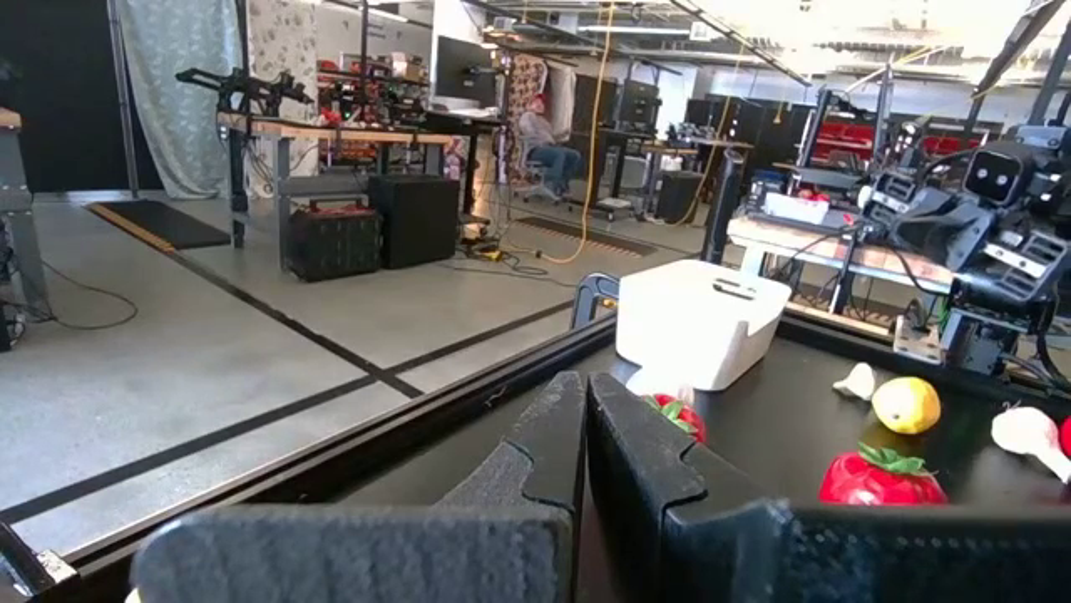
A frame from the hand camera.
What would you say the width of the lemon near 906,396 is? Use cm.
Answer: 5.2 cm.
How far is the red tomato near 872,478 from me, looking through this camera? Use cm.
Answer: 32.6 cm.
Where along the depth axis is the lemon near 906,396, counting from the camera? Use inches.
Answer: 19.4 in.
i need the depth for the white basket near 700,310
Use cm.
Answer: 52.4 cm.
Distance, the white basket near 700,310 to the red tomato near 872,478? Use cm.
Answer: 22.7 cm.
